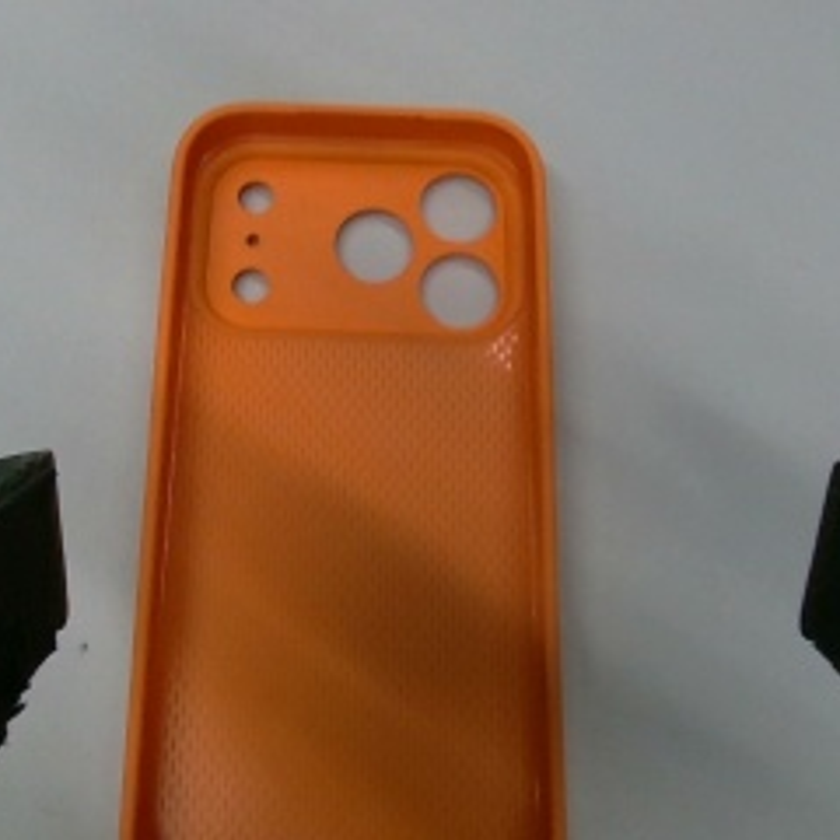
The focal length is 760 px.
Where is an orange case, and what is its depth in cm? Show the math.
Location: (348, 708)
Endpoints: (152, 472), (551, 472)
Size in the image = 551 - 152 = 399 px
Real size ~ 7.6 cm
Depth = focal length * real size / size in the image = 760 * 7.6 / 399 = 14.5 cm
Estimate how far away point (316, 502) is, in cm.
14.5
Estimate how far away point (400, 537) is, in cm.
14.4
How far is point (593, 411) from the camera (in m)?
0.151
